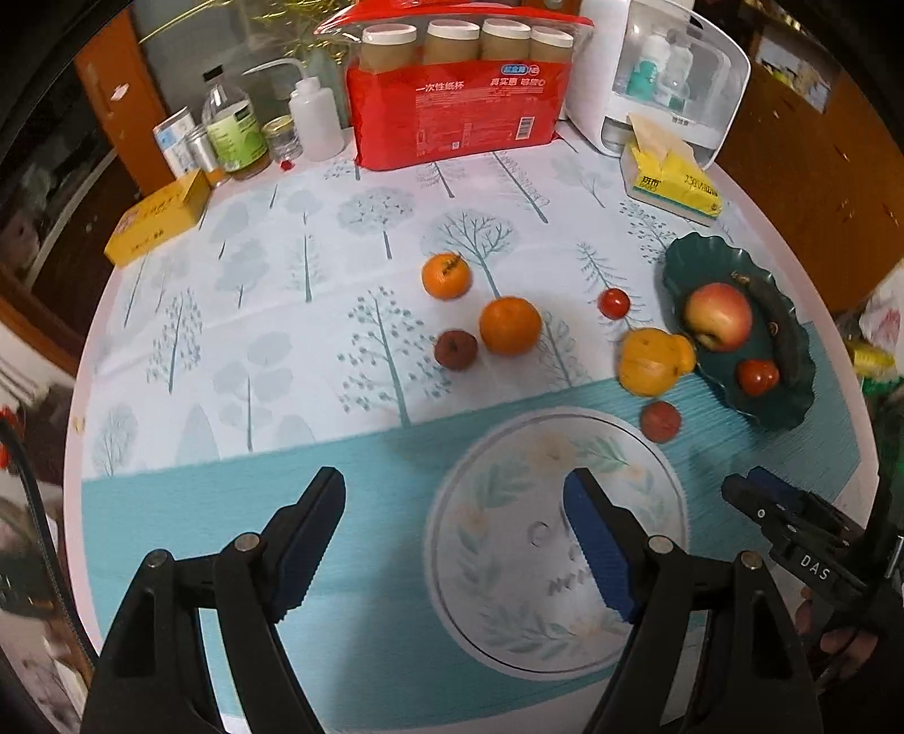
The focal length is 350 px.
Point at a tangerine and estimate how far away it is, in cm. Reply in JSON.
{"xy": [447, 275], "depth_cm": 26.4}
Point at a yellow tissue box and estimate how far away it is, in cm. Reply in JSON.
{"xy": [673, 181], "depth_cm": 31.3}
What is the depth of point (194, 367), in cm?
26.7
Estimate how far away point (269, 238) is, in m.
0.331
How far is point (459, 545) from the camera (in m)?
0.214
